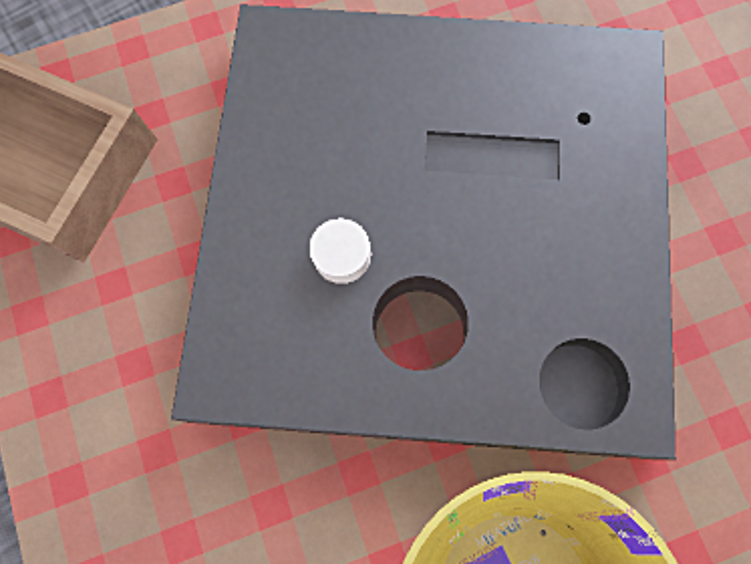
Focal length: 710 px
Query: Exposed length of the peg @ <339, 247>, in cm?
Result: 1.1 centimeters
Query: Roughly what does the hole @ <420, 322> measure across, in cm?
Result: 3.7 centimeters
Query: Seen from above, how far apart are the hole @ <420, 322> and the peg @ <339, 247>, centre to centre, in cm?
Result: 4.1 centimeters
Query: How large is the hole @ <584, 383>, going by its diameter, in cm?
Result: 3.4 centimeters
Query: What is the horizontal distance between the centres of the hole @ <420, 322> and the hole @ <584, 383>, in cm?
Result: 6.6 centimeters
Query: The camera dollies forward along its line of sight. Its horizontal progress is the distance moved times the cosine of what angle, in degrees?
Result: 76°
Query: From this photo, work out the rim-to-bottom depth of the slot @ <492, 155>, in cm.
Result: 0.3 centimeters
